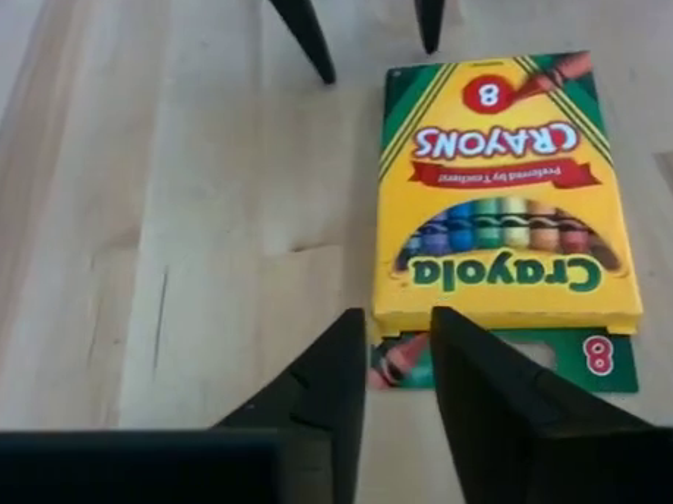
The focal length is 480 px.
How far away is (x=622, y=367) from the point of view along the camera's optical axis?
0.118 metres

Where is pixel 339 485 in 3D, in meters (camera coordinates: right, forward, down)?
(0.000, 0.062, 0.030)

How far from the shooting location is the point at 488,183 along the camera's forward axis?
140 millimetres

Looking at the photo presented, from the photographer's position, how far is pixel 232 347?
148 mm

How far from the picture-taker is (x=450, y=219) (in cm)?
13.7

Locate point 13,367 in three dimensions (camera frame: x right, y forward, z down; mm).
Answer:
(-106, 161, 38)

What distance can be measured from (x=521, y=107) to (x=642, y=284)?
6.6 cm

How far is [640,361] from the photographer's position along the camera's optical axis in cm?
12.0

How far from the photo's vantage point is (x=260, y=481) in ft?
0.111

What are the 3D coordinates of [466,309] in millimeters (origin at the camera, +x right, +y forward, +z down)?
(34, 124, 15)

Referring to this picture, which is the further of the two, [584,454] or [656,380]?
[656,380]

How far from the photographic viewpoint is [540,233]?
12.9cm

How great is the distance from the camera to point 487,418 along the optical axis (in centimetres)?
7.2

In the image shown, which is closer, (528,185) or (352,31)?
(528,185)

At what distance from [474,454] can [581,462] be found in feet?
0.107

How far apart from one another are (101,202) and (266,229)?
2.78 inches

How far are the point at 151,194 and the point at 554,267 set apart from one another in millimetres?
144

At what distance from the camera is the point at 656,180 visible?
0.470ft

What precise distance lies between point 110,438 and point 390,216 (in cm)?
11.5

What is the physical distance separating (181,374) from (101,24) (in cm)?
19.8

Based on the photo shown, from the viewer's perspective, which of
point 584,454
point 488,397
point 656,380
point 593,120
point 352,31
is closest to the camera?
point 584,454

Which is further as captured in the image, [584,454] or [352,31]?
[352,31]

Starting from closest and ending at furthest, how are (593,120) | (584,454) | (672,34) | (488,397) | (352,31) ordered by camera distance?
(584,454), (488,397), (593,120), (672,34), (352,31)
